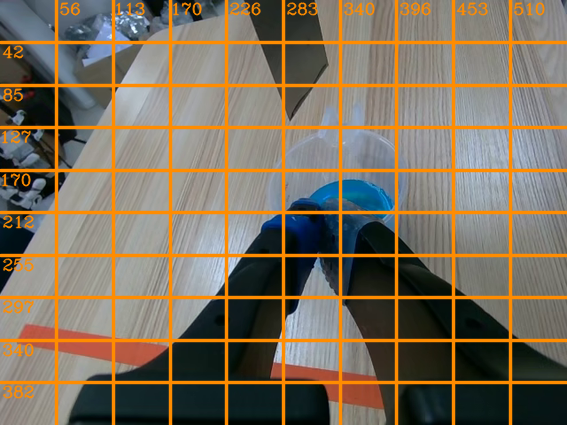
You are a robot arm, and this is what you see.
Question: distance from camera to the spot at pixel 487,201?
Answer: 285 mm

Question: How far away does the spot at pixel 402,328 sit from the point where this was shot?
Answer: 81 mm

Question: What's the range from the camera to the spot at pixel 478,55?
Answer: 372 mm

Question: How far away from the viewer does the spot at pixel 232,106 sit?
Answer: 450 mm

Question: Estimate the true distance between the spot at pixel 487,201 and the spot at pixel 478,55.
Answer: 189 mm

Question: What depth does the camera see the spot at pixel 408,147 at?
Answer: 336 mm

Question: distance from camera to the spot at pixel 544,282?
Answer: 243 mm

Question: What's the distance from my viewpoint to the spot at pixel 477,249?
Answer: 269 mm

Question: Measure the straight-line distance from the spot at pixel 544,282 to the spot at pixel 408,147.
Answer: 161 mm

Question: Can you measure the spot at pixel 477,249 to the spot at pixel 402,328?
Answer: 223 mm

